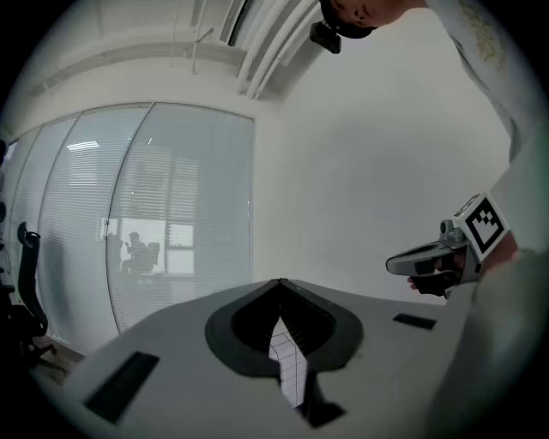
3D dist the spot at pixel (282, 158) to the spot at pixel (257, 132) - 37.3 centimeters
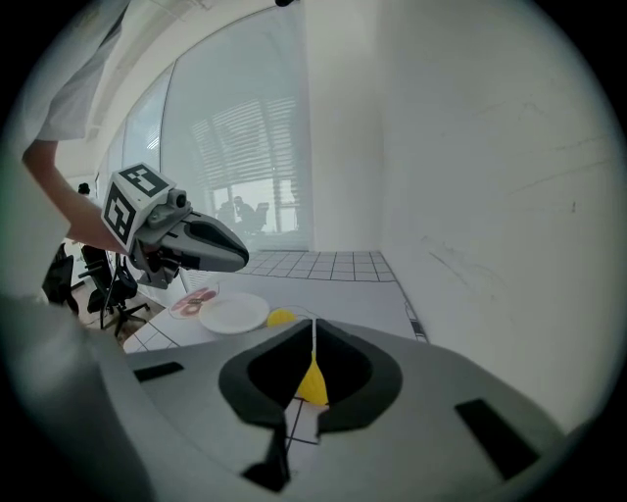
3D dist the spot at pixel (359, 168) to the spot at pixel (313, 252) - 37.7 centimeters
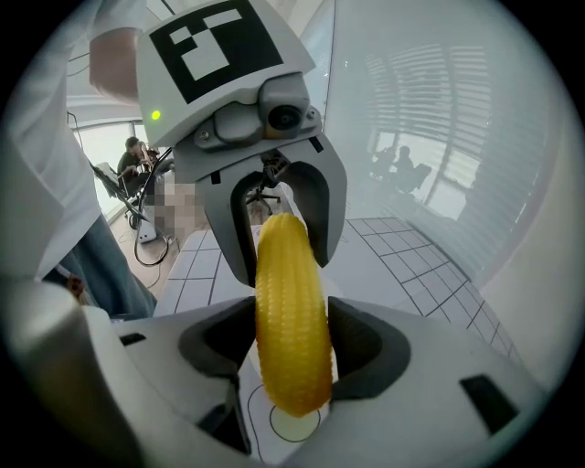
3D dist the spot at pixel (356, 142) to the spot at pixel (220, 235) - 72.4 centimeters
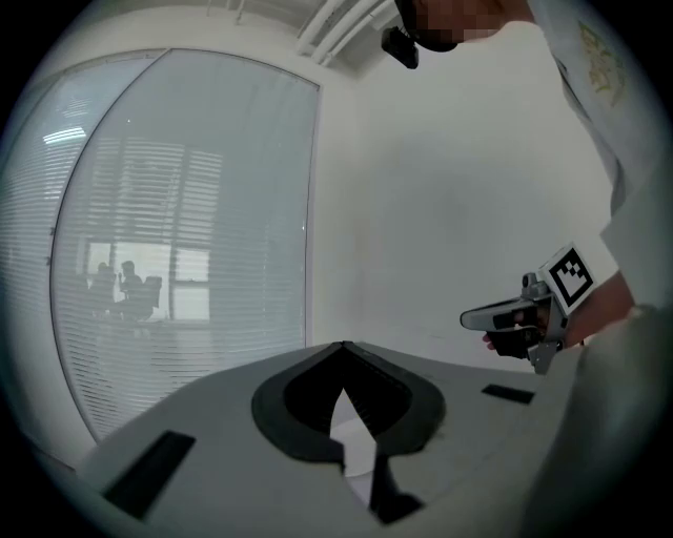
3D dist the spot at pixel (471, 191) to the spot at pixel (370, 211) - 45.9 centimeters
